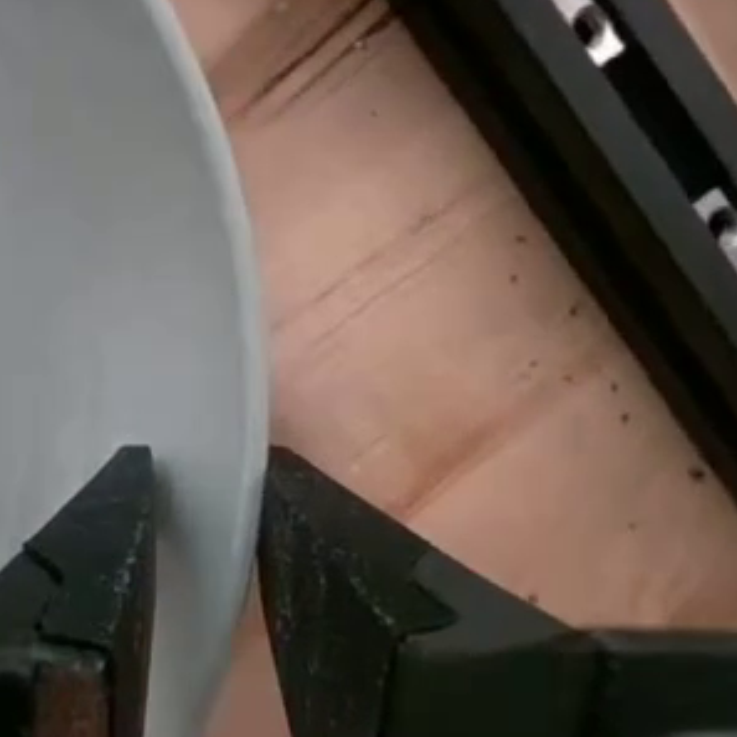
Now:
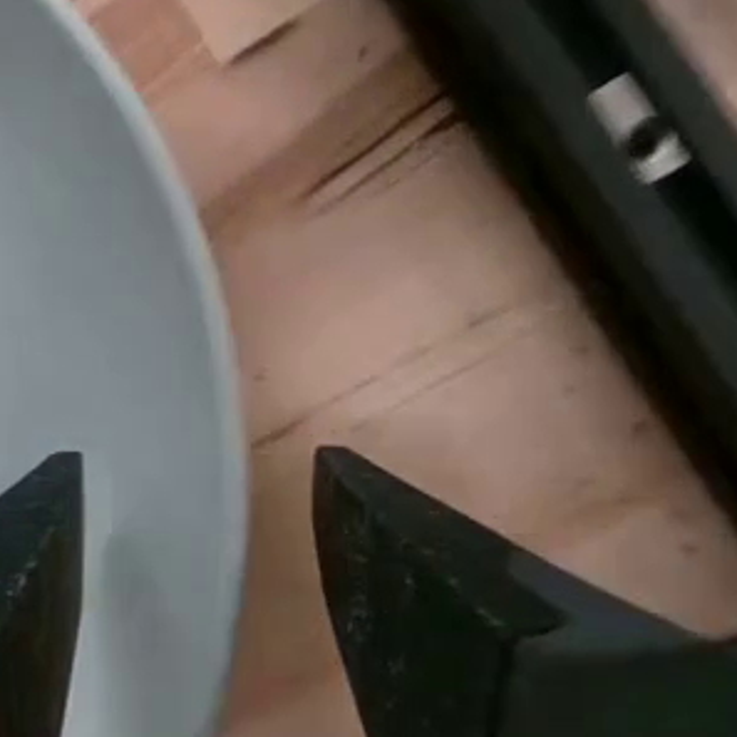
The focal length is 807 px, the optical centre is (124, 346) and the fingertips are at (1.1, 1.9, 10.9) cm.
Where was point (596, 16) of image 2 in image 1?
out of view
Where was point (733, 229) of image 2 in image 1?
[670, 109]
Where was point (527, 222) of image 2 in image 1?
[466, 118]
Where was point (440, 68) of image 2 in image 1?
out of view
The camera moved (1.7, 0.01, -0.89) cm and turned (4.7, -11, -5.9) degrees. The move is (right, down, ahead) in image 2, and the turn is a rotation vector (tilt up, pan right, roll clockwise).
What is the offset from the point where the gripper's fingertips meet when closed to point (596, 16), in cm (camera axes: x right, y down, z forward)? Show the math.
In image 1: out of view, so can't triangulate
Estimated depth: about 10.6 cm
Right of the camera = (x - centre x) * depth / focal length = (596 - 124) * 10.6 / 807 = 6.2 cm
Down from the camera = (y - centre y) * depth / focal length = (16 - 346) * 10.6 / 807 = -4.3 cm
From the fingertips = (right, down, depth) - fingertips = (6.2, -4.3, 10.6) - (1.1, 1.9, 10.9) = (5.1, -6.2, -0.3) cm
Is that point where the fingertips would close? no
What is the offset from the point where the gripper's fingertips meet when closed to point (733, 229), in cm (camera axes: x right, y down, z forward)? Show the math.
In image 1: (670, 109)
Lens distortion: small
Corrected for the turn = (670, 109) rotated by (-4.7, 11, 5.9) degrees = (941, 219)
Shift in x = 941 - 733 = 208 px
Pixels from centre = 941 - 124 = 817 px
Depth = (focal length * move right - pixels from centre * move ahead) / shift = (807 * 1.7 - 817 * (-0.89)) / 208 = (1371.9 - (-727.13)) / 208 = 2099.03 / 208 = 10.1 cm
Right of the camera = (x - centre x) * depth / focal length = (733 - 124) * 10.1 / 807 = 7.6 cm
Down from the camera = (y - centre y) * depth / focal length = (229 - 346) * 10.1 / 807 = -1.5 cm
From the fingertips = (right, down, depth) - fingertips = (7.6, -1.5, 10.1) - (1.1, 1.9, 10.9) = (6.5, -3.4, -0.8) cm
Is that point where the fingertips would close? no
